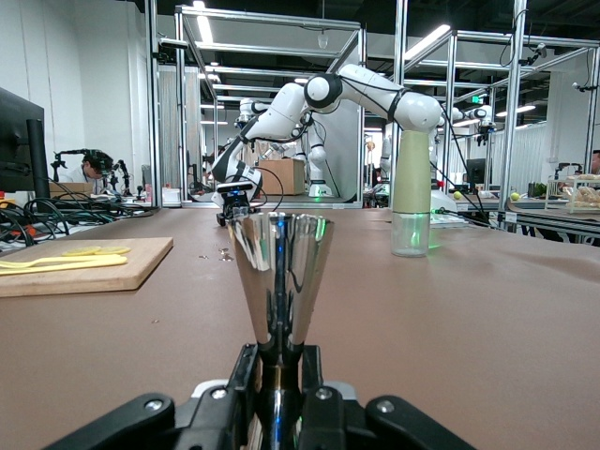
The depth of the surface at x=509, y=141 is 1846 mm.
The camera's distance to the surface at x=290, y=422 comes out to 132 mm.
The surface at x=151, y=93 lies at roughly 1662 mm from the camera.
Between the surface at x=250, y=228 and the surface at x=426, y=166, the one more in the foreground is the surface at x=250, y=228.
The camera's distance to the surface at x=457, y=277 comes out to 539 mm.
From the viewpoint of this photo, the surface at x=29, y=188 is 1220 mm away.
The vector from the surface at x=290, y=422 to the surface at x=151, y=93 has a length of 1819 mm.
